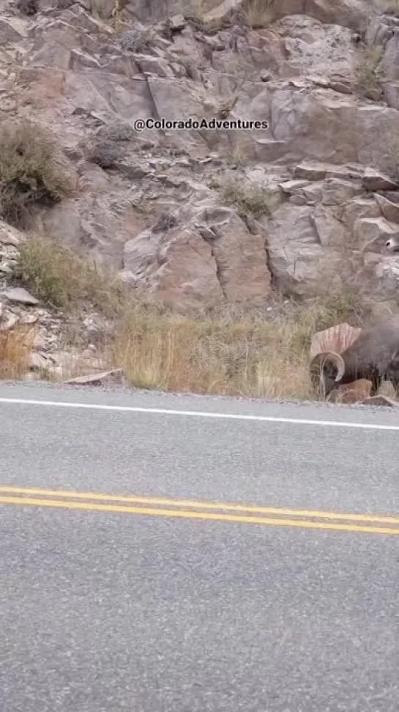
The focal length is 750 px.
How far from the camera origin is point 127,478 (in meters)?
5.21

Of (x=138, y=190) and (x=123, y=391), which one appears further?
(x=138, y=190)

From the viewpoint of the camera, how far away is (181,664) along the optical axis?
122 inches

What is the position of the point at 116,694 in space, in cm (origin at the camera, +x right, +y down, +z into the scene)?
(-32, 130, 290)

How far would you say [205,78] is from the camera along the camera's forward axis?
19.2m

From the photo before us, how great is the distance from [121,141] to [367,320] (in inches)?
319

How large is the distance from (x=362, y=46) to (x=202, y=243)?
26.2 ft

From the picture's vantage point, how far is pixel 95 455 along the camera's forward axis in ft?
18.8

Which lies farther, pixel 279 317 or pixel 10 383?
pixel 279 317

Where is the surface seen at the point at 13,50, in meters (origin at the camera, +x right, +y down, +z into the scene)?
(-4.84, -7.94, 19.59)

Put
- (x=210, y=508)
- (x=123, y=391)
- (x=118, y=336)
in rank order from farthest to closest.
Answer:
1. (x=118, y=336)
2. (x=123, y=391)
3. (x=210, y=508)

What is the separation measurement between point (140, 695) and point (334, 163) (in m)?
16.2

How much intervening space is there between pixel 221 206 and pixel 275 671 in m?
13.8

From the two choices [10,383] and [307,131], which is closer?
[10,383]

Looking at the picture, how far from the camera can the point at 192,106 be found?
18.5m

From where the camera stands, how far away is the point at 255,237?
1603 centimetres

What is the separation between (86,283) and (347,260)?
18.5 feet

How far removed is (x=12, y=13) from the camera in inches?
808

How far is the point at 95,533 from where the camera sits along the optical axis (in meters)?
4.30

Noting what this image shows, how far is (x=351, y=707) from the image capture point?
113 inches

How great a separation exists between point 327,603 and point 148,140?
16081 millimetres

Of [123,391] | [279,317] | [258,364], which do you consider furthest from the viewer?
[279,317]

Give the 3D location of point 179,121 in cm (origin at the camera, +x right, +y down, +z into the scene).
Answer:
(-48, -575, 1844)
